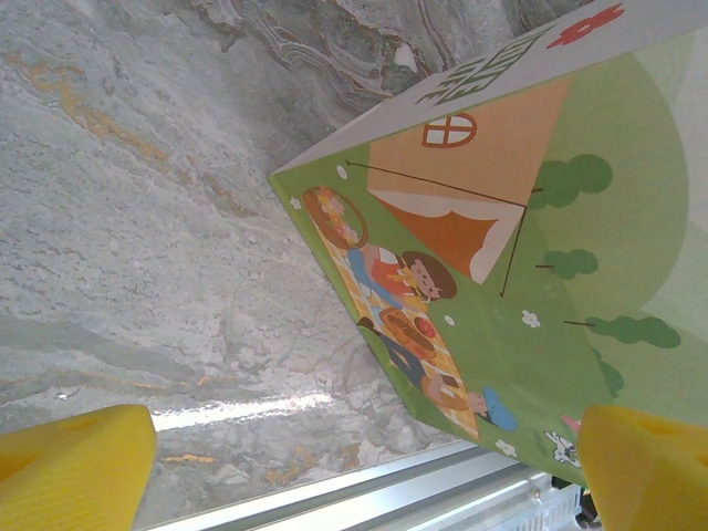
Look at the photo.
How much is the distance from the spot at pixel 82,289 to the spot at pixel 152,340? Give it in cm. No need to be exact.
4
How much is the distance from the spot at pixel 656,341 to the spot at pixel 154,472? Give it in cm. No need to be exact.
23
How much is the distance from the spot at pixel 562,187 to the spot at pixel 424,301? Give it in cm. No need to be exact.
10
